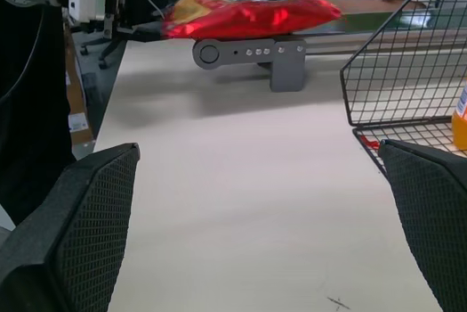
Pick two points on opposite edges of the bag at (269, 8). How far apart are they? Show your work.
Physical span ≈ 20.2 cm
Opposite edges: (167, 21), (328, 1)
Span in the image = √((328 - 167)² + (21 - 1)²) = 162 px
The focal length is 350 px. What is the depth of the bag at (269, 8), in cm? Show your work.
Depth = focal length · physical span / span in the image = 350 · 20.2 / 162 = 43.6 cm
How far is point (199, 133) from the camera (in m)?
0.39
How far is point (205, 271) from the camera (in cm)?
24.0
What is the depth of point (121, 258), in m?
0.08
